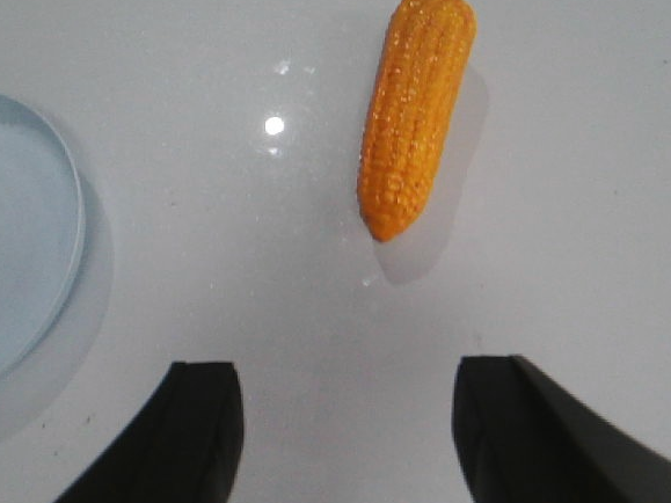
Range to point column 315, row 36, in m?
Approx. 0.349 metres.
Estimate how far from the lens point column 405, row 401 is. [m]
Approx. 0.279 metres.
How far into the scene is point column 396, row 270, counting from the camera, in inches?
Approx. 11.8 inches.
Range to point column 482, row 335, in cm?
Approx. 28.5 centimetres.
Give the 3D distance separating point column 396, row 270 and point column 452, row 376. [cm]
Approx. 6.0 centimetres.
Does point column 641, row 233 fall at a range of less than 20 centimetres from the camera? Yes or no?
No.
